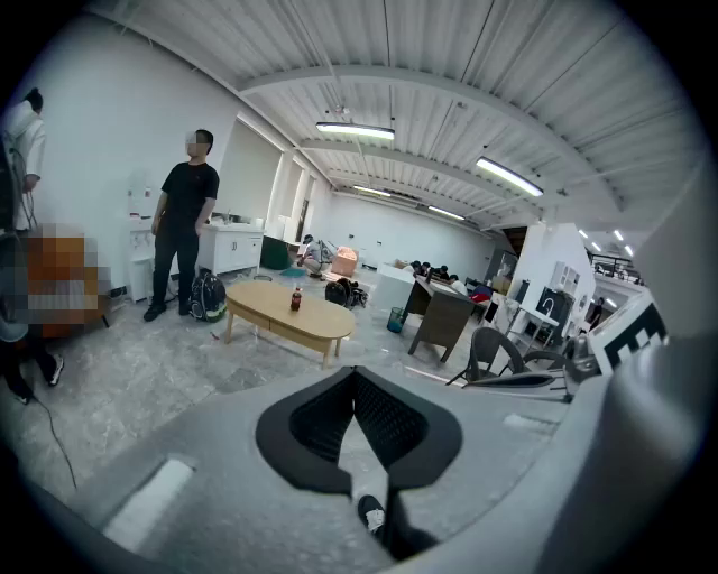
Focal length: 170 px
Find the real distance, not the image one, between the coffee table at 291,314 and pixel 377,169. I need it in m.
approx 4.68 meters

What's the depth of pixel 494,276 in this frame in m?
4.16 meters.

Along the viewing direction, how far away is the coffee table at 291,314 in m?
Somewhere near 1.05 meters.

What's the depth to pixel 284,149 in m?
Close to 3.03 meters.

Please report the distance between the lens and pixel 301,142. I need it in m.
3.08 meters.

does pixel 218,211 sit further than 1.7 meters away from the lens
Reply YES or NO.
YES.

